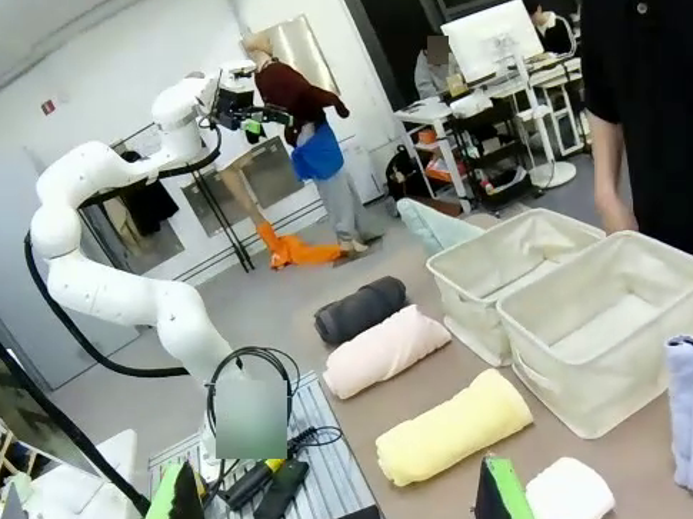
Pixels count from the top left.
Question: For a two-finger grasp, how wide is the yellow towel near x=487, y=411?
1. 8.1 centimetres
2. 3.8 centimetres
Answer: 1.

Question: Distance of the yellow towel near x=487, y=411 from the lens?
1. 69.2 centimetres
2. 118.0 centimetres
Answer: 1.

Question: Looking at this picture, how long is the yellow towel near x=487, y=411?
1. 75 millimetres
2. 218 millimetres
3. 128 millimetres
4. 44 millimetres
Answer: 2.

